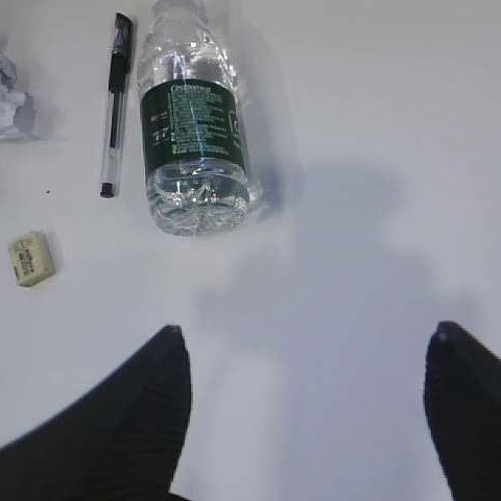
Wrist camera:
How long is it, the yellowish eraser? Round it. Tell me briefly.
Around 3 cm, longest side.

